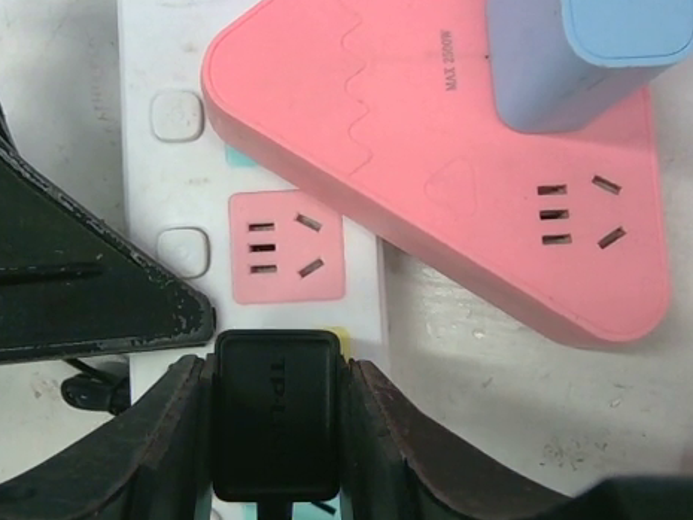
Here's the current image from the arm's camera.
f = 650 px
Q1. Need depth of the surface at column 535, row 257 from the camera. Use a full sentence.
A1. In this image, the depth of the surface at column 535, row 257 is roughly 17.0 cm.

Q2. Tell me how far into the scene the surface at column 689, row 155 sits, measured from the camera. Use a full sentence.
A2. The camera is separated from the surface at column 689, row 155 by 19.7 cm.

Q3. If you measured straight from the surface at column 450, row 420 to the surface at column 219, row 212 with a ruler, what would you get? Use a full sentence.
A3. Taking depth into account, the surface at column 450, row 420 and the surface at column 219, row 212 are 10.0 cm apart.

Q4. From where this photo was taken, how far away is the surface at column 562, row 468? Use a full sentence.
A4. The distance from the camera to the surface at column 562, row 468 is 20.0 cm.

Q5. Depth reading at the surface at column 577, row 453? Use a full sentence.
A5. Looking through the camera, the surface at column 577, row 453 is about 19.9 cm away.

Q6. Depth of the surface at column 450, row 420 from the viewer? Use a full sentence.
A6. The range from the camera to the surface at column 450, row 420 is 21.2 cm.

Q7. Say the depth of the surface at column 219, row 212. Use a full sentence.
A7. Along the camera's viewing axis, the surface at column 219, row 212 is 19.5 cm out.

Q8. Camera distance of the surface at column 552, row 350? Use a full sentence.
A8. The depth at the surface at column 552, row 350 is 20.4 cm.

